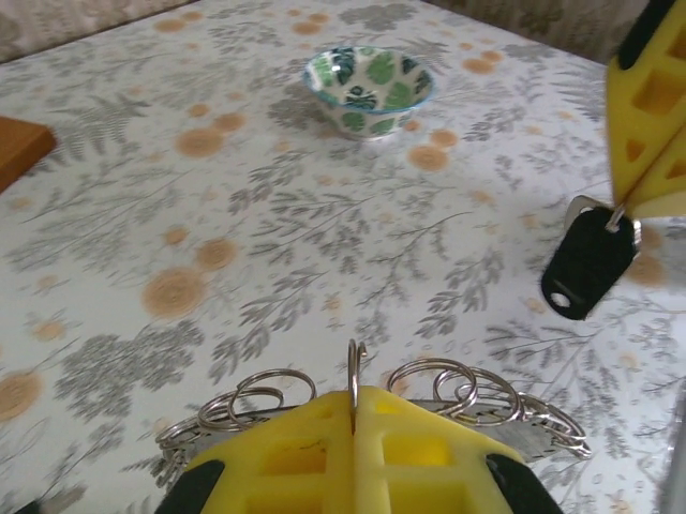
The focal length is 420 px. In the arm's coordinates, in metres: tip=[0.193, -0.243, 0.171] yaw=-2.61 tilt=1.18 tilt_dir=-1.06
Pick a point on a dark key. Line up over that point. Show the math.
Dark key: pixel (587, 262)
Spot straight below the gripper: below the image
Offset right in the image ≈ 0.076 m
Offset up in the image ≈ 0.050 m
Image right, in the arm's axes = (cos(yaw), sin(yaw)) = (cos(-2.61), sin(-2.61)) = (-0.862, -0.507)
Image up, in the arm's axes = (-sin(yaw), cos(yaw)) = (0.507, -0.862)
Move = offset right · image right + offset up · image up = 0.076 · (-0.862, -0.507) + 0.050 · (0.507, -0.862) = (-0.040, -0.082) m
New position = tip + move = (0.193, -0.243) + (-0.040, -0.082) = (0.153, -0.325) m
Length of the move = √((-0.040)² + (-0.082)²) = 0.091 m
Lined up before moving (within 0.02 m)? 0.091 ≥ 0.02, so no
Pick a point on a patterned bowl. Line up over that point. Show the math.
Patterned bowl: pixel (368, 86)
Spot straight below the gripper: below the image
Offset right in the image ≈ 0.027 m
Offset up in the image ≈ 0.394 m
Image right, in the arm's axes = (cos(yaw), sin(yaw)) = (cos(-2.61), sin(-2.61)) = (-0.862, -0.507)
Image up, in the arm's axes = (-sin(yaw), cos(yaw)) = (0.507, -0.862)
Move = offset right · image right + offset up · image up = 0.027 · (-0.862, -0.507) + 0.394 · (0.507, -0.862) = (0.176, -0.353) m
New position = tip + move = (0.193, -0.243) + (0.176, -0.353) = (0.369, -0.596) m
Length of the move = √(0.176² + (-0.353)²) = 0.394 m
Lined up before moving (within 0.02 m)? 0.394 ≥ 0.02, so no
